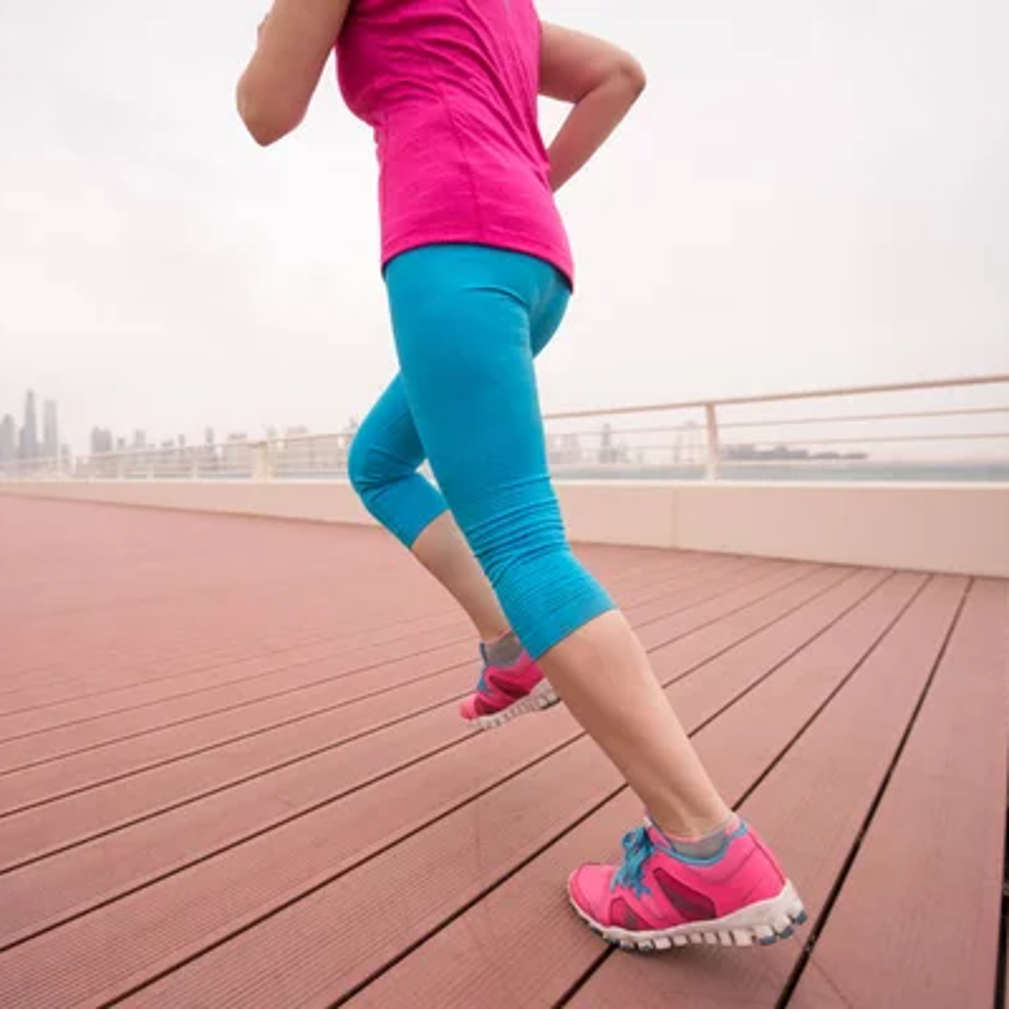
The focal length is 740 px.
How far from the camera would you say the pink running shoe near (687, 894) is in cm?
76.5 centimetres

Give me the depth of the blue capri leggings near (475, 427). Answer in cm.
82.0 centimetres

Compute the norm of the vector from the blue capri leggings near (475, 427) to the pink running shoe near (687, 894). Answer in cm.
53.6 centimetres

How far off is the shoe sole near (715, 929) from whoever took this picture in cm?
75.6 centimetres

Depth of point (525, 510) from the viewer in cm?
83.9 centimetres

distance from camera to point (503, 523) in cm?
83.5 centimetres

